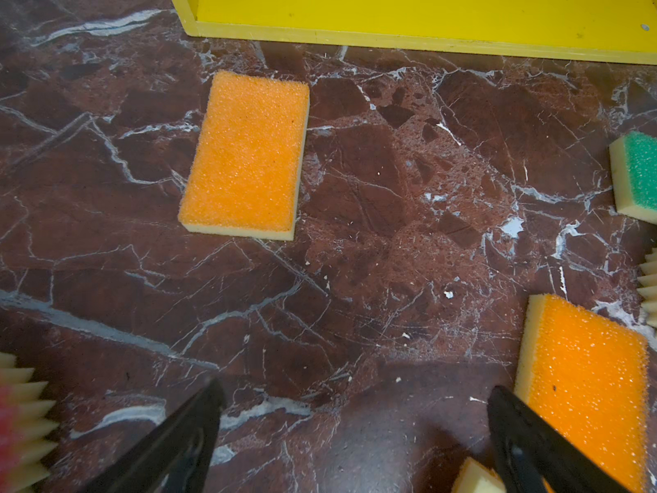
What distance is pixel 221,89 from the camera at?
Maybe 20.9 cm.
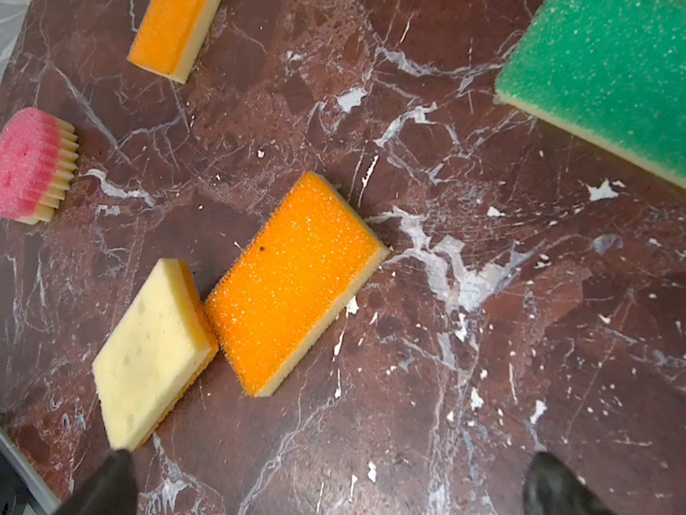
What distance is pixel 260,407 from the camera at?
Maybe 31.9 cm.
